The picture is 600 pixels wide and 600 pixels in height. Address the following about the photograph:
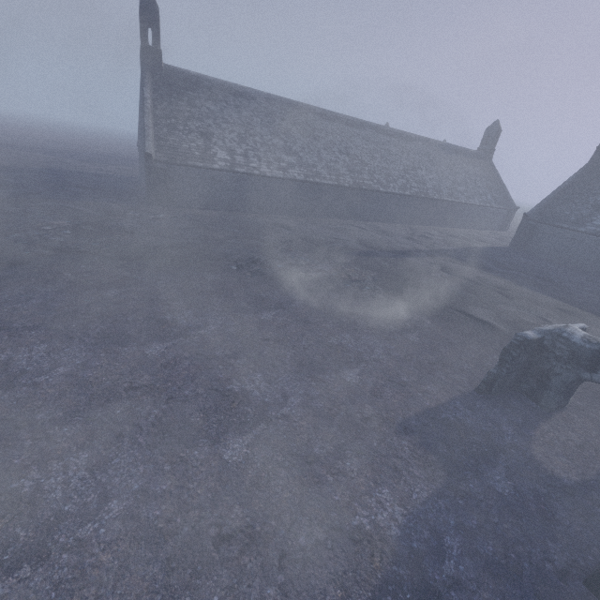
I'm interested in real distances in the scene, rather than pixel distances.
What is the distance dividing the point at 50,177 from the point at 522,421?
31952 millimetres

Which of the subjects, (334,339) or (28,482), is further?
(334,339)

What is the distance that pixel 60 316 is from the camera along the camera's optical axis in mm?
7594

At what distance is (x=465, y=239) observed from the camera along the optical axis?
1144 inches

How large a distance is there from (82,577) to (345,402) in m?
4.71

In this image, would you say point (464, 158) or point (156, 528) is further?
point (464, 158)

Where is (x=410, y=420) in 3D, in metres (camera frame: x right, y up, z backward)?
(2.32, -2.54, -6.32)

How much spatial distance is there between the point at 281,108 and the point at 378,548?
3076 centimetres

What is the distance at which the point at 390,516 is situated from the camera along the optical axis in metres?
4.49

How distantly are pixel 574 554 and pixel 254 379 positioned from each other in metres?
5.88

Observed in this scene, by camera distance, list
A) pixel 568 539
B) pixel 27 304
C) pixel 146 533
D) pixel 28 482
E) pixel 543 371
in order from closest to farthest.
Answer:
pixel 146 533 → pixel 28 482 → pixel 568 539 → pixel 543 371 → pixel 27 304

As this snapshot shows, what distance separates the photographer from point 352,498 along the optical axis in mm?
4645

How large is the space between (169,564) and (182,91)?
2747cm

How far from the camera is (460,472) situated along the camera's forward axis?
5367 mm

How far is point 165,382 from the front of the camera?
6.15m

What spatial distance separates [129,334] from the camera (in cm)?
740

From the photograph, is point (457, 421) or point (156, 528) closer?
point (156, 528)

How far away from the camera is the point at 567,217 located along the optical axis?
25734 mm

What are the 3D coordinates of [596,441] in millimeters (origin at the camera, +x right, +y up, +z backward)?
(6603, -3140, -6676)

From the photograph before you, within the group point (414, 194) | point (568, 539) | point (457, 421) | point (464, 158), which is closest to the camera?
point (568, 539)

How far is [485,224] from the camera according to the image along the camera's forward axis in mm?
38781

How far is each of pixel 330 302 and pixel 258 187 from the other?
1592 cm

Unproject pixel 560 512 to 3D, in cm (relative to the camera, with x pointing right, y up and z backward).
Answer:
(433, -353, -499)
